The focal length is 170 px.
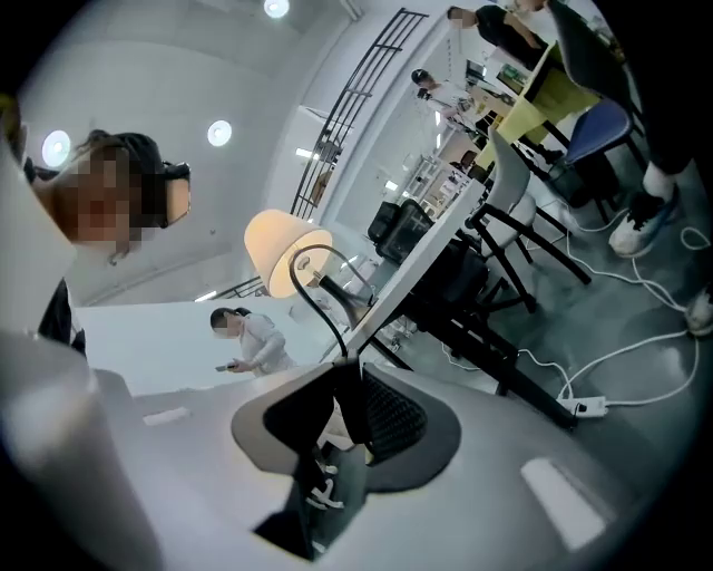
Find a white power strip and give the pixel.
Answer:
[585,404]

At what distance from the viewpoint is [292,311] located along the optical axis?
424.5 cm

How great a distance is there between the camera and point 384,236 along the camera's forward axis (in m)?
1.331

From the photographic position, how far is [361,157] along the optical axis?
2617 mm

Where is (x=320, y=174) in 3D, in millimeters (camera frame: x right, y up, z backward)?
(-741, 2316, -3284)

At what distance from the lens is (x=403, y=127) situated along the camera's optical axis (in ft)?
8.645

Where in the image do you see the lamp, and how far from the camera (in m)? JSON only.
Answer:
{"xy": [279, 249], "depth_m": 0.314}

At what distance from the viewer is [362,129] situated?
2.338 metres

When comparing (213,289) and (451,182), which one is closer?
(451,182)

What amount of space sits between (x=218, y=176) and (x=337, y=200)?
3.024m

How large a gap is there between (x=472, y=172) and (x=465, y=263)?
2393 millimetres

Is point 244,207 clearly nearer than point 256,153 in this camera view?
No

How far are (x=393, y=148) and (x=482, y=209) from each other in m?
3.537

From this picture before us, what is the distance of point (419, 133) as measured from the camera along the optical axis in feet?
10.450

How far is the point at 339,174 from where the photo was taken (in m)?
2.847

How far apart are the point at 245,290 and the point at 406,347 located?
12.968 ft

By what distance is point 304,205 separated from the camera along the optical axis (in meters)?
3.815

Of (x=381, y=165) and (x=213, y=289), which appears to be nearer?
(x=381, y=165)

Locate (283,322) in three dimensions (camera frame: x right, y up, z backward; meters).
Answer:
(-1.056, -0.642, -2.354)
